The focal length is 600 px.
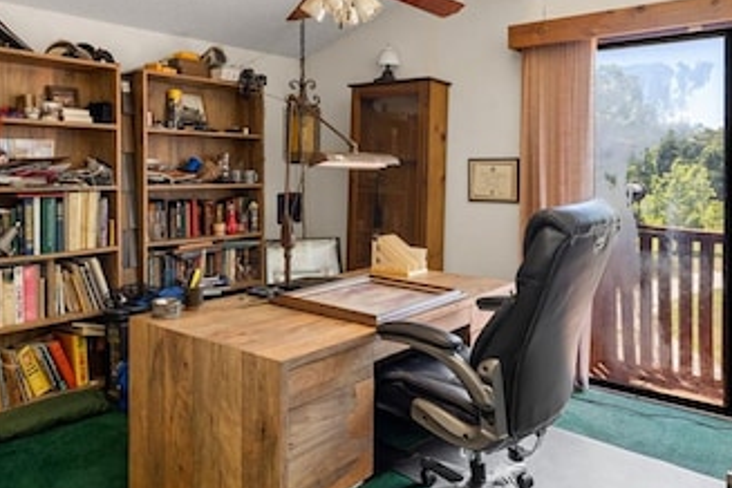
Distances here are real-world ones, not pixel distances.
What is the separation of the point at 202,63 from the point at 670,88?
2.81m

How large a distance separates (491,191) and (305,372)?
90.2 inches

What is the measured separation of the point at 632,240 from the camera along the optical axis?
11.2 ft

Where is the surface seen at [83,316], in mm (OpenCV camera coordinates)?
(-1535, 376, 3354)

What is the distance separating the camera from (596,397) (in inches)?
134

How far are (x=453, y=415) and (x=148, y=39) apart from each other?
298cm

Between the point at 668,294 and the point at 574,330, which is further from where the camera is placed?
the point at 668,294

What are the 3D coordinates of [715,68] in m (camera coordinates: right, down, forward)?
(1.83, -0.93, 3.03)

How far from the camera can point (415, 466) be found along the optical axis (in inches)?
104

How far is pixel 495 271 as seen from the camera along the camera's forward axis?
3.77m

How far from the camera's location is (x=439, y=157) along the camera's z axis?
388 cm

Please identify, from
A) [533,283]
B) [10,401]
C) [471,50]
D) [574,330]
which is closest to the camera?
[533,283]

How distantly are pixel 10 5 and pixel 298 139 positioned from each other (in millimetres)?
1666

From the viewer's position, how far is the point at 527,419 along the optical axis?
1898mm

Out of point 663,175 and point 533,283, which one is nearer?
point 533,283

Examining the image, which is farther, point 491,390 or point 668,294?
point 668,294

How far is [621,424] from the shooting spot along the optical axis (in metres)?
3.07

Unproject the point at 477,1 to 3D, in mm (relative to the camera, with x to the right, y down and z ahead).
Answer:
(716, -1559, 3658)

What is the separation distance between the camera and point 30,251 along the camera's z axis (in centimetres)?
311

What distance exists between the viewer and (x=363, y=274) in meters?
2.87

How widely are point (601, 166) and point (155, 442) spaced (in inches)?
106

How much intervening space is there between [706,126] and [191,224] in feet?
10.1

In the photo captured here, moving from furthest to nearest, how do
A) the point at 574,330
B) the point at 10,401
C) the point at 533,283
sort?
the point at 10,401
the point at 574,330
the point at 533,283
